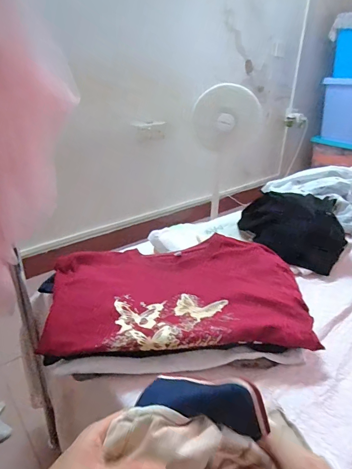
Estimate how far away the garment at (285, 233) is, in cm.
81.7
